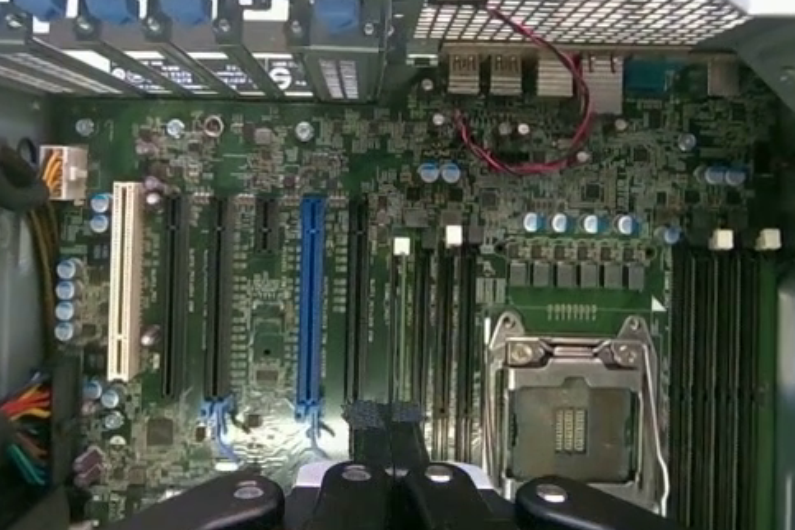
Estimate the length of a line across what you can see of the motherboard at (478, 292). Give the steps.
Physical size ≈ 31.2 cm
Edge pixels: (62, 294), (758, 292)
Apparent size = √((758 - 62)² + (294 - 292)²) = 696 px
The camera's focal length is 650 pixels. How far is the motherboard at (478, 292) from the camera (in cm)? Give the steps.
Depth = focal length × physical size / apparent size = 650 × 31.2 / 696 = 29.1 cm
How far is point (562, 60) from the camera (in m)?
0.26
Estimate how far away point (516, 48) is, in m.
0.26
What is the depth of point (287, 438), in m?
0.29
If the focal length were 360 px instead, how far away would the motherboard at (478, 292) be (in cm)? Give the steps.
Depth = focal length × physical size / apparent size = 360 × 31.2 / 696 = 16.1 cm
